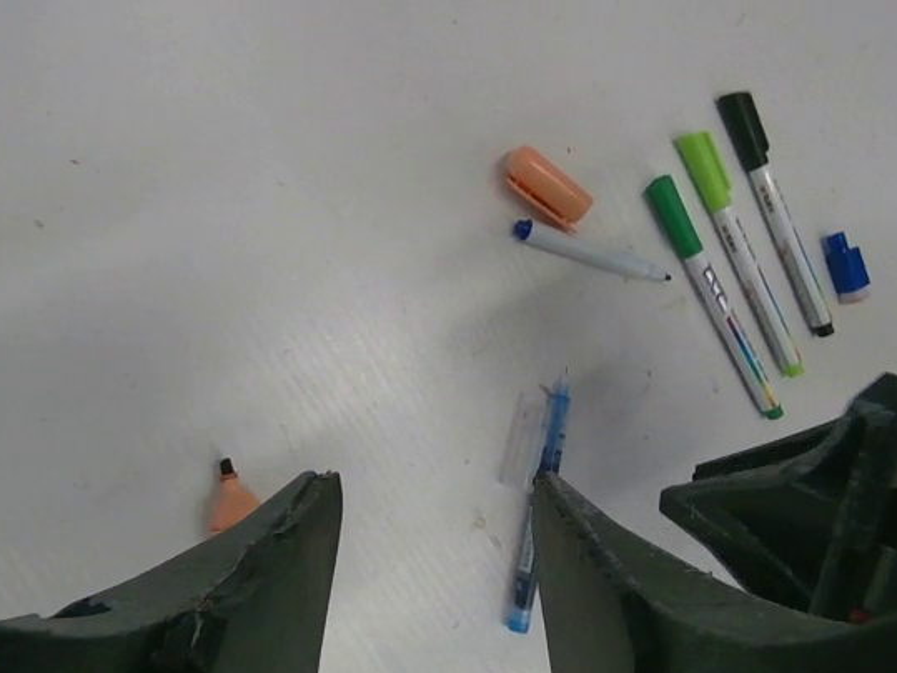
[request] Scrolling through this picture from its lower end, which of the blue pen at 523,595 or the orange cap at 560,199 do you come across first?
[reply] The blue pen
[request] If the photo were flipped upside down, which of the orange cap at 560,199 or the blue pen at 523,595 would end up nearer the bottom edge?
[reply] The orange cap
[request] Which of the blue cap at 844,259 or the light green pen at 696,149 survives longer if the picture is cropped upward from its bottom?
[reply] The light green pen
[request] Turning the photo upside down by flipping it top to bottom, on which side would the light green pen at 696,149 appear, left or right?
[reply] Right
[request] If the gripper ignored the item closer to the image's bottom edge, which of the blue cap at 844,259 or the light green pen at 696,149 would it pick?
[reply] The light green pen
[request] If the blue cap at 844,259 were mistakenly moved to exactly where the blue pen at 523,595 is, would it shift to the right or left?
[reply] Left
